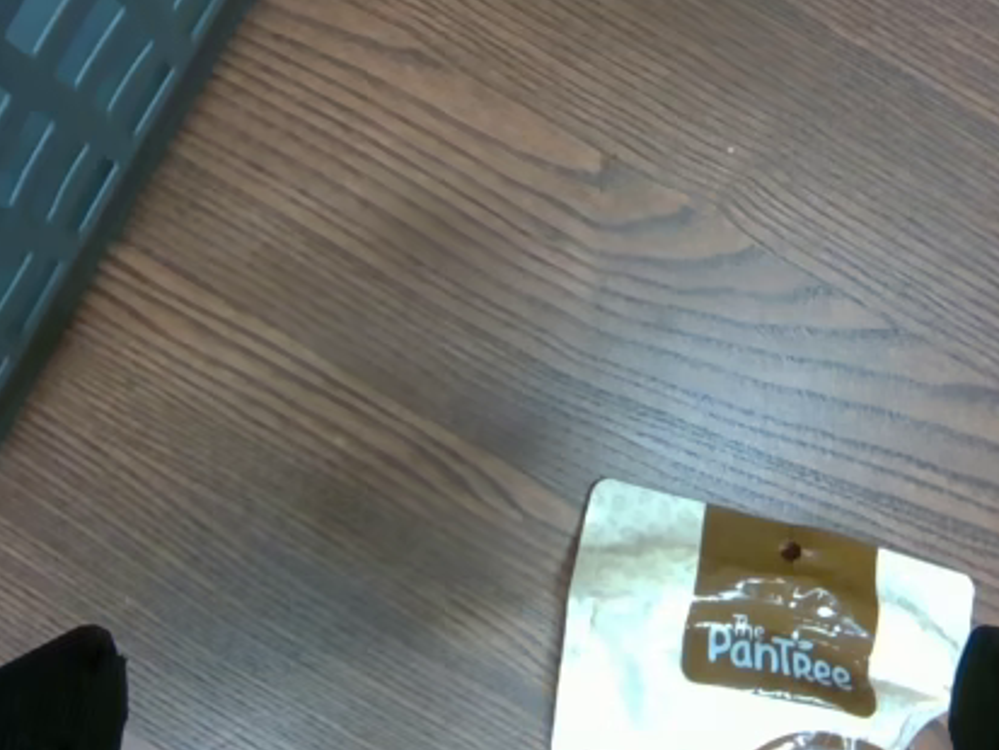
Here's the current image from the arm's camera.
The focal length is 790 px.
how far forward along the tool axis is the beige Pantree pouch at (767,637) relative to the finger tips The beige Pantree pouch at (767,637): 144 mm.
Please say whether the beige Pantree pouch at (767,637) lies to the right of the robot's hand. Yes
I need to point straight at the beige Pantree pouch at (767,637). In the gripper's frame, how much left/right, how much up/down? The gripper should go 88 mm right and 130 mm down.
